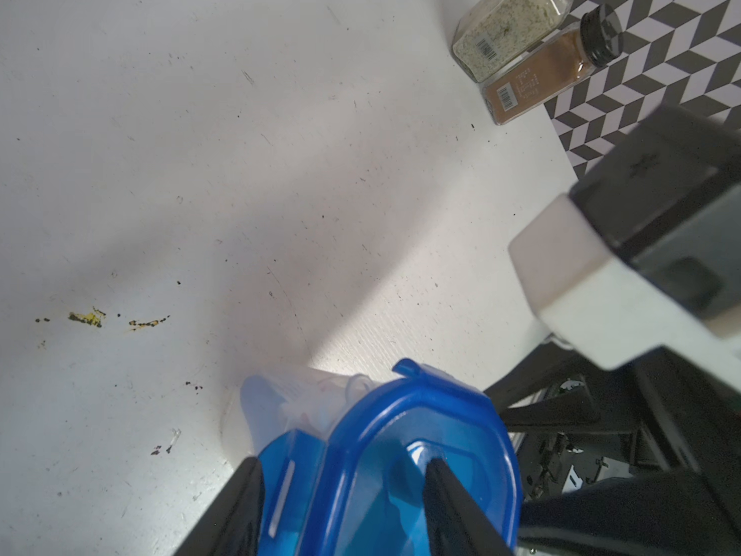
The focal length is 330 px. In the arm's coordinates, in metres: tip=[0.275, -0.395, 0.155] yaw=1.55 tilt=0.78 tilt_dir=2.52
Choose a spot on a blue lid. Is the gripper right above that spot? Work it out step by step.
Blue lid: at (345, 486)
Where the gripper would land: (330, 467)
Gap right in the picture ≈ 0.002 m
Gap up in the picture ≈ -0.003 m
Picture right, in the arm's axes = (cos(yaw), sin(yaw)) = (cos(1.55), sin(1.55)) = (0.021, 1.000)
Picture up, in the arm's axes = (-sin(yaw), cos(yaw)) = (-1.000, 0.021)
Move = gap right · picture right + gap up · picture up = 0.002 · (0.021, 1.000) + (-0.003) · (-1.000, 0.021) = (0.003, 0.002) m
New position = tip + move = (0.275, -0.395) + (0.003, 0.002) = (0.278, -0.393) m
Length of the move = √(0.003² + 0.002²) = 0.004 m
Lined up (within 0.02 m)? 0.004 < 0.02, so yes
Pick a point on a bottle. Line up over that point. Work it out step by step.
Bottle: at (522, 9)
Where the gripper would land: (330, 467)
Gap right in the picture ≈ 0.215 m
Gap up in the picture ≈ 0.288 m
Picture right, in the arm's axes = (cos(yaw), sin(yaw)) = (cos(1.55), sin(1.55)) = (0.021, 1.000)
Picture up, in the arm's axes = (-sin(yaw), cos(yaw)) = (-1.000, 0.021)
Move = gap right · picture right + gap up · picture up = 0.215 · (0.021, 1.000) + 0.288 · (-1.000, 0.021) = (-0.283, 0.221) m
New position = tip + move = (0.275, -0.395) + (-0.283, 0.221) = (-0.008, -0.174) m
Length of the move = √((-0.283)² + 0.221²) = 0.359 m
Already lined up (within 0.02 m)? 0.359 ≥ 0.02, so no
